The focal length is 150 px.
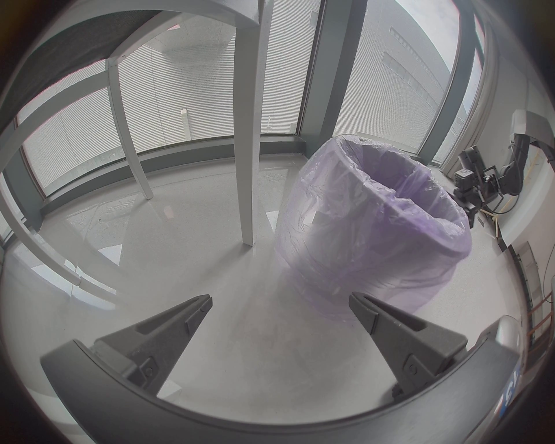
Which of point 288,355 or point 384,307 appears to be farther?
point 288,355

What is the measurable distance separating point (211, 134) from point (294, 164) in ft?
1.189

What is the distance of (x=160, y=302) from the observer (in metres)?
0.223

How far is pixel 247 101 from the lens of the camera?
0.125 metres

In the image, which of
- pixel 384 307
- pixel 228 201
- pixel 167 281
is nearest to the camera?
pixel 384 307

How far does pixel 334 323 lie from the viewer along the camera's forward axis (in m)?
0.247

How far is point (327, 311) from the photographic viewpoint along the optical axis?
0.860 feet

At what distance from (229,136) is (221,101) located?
0.149m

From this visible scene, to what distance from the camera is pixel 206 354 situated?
18.7cm

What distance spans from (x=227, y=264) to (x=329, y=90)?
61.1cm

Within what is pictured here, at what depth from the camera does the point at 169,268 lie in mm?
270

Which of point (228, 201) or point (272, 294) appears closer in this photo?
point (272, 294)

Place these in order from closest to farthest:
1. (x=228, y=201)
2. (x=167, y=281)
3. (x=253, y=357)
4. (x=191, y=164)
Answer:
1. (x=253, y=357)
2. (x=167, y=281)
3. (x=228, y=201)
4. (x=191, y=164)

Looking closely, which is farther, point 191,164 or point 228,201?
point 191,164

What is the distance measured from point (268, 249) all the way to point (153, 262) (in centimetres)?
26.6

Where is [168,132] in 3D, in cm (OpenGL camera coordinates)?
(-41.8, 34.9, -43.9)

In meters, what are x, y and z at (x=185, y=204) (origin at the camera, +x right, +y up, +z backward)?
(-0.263, 0.053, -0.387)

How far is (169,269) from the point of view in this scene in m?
0.269

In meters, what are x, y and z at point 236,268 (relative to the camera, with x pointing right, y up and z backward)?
(-0.083, -0.093, -0.296)

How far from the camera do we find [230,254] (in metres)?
0.312

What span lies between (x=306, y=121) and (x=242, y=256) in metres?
0.589

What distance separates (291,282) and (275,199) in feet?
0.802

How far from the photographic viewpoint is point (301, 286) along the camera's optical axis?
0.949ft
